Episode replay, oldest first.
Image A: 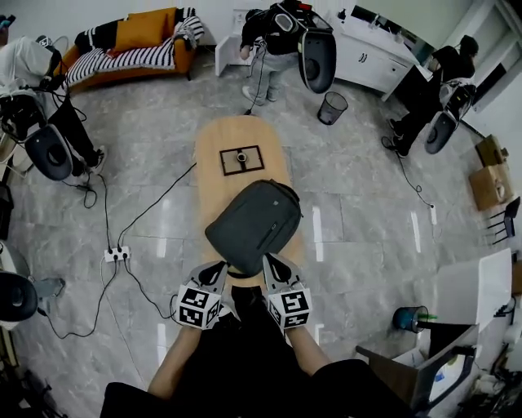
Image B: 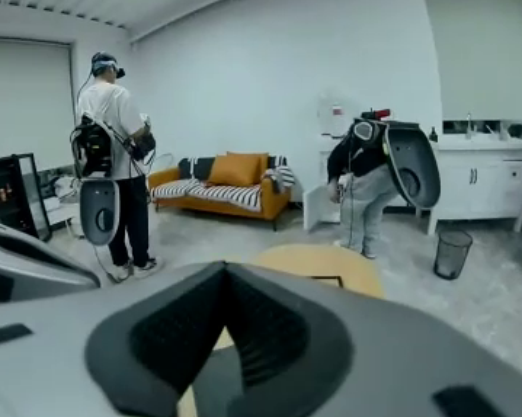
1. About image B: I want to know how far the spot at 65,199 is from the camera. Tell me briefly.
The depth of the spot at 65,199 is 1.95m.
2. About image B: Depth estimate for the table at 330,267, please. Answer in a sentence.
Seen from the camera, the table at 330,267 lies at a depth of 0.81m.
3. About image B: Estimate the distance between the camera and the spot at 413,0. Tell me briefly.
The spot at 413,0 sits 1.18m from the camera.
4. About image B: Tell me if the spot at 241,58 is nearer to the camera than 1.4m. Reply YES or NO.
NO.
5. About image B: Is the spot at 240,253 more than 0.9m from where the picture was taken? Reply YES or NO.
YES.
